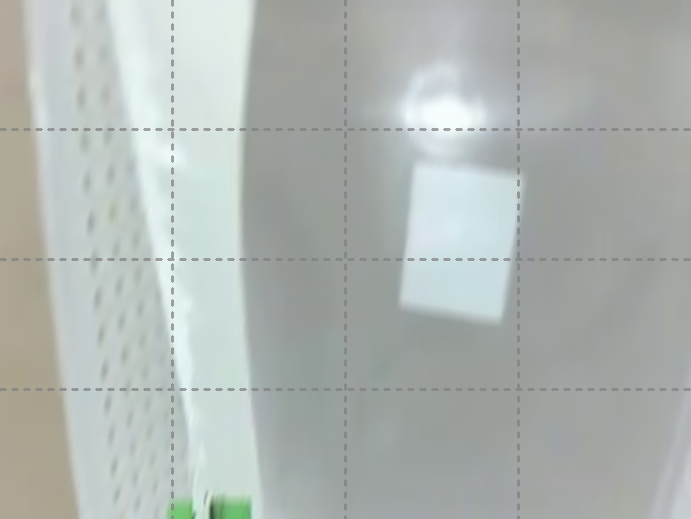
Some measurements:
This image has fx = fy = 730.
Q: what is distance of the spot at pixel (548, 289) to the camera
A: ~24.1 cm
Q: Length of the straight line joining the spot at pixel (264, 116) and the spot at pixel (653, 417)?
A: ~17.0 cm
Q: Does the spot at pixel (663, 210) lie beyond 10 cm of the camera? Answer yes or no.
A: Yes
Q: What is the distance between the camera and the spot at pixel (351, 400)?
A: ~26.9 cm
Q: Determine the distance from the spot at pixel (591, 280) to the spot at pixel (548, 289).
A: ~1.5 cm
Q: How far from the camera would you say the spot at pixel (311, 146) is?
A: ~24.5 cm
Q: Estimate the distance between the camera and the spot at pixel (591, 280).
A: ~23.7 cm
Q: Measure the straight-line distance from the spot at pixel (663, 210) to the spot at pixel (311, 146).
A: ~11.8 cm
